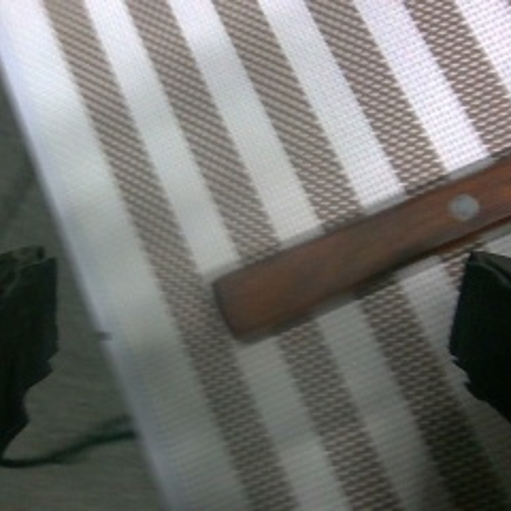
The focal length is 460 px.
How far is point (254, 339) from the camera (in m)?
0.12
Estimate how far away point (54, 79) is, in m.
0.14
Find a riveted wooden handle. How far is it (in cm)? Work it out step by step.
Location: (426, 218)
Opposite edges: (431, 189), (453, 240)
Apparent size = √((453 − 431)² + (240 − 189)²) = 56 px
Physical size ≈ 1.3 cm
Distance from the camera = focal length × physical size / apparent size = 460 × 1.3 / 56 = 10.7 cm
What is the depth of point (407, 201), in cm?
10.8
